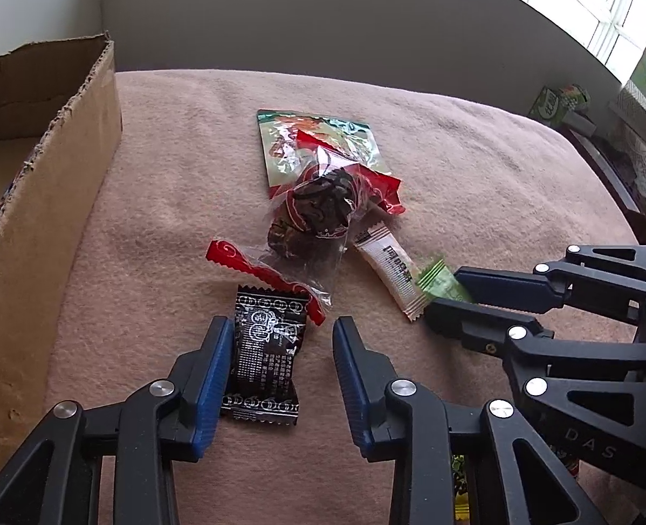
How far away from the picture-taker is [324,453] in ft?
0.354

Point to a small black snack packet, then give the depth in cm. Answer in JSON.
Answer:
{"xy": [266, 357], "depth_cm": 11.3}

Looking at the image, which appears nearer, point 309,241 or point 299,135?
point 309,241

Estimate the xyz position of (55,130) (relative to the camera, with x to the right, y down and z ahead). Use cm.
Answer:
(-8.5, -4.2, 7.4)

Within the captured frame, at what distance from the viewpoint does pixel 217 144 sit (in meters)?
0.180

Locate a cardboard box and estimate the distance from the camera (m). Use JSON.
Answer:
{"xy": [38, 226], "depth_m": 0.075}

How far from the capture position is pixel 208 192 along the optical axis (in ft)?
0.516

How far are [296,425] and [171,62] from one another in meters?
0.706

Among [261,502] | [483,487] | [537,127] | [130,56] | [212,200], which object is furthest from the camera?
[130,56]

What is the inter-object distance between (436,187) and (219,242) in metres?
0.146

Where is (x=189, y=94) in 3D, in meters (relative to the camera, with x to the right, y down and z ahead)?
(-0.094, -0.121, 0.203)

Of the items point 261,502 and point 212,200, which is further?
point 212,200

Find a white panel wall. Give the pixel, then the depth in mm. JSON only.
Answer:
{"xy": [344, 0], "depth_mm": 501}

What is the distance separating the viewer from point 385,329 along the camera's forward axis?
143 mm

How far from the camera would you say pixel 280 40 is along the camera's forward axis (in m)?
0.556

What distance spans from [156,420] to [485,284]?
150mm

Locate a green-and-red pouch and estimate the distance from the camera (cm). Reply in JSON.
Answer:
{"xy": [317, 142], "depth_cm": 15.3}

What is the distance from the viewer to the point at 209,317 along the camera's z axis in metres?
0.126

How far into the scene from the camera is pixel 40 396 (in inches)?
3.10

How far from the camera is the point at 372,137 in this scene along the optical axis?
0.702ft

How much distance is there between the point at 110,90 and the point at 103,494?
0.576 feet
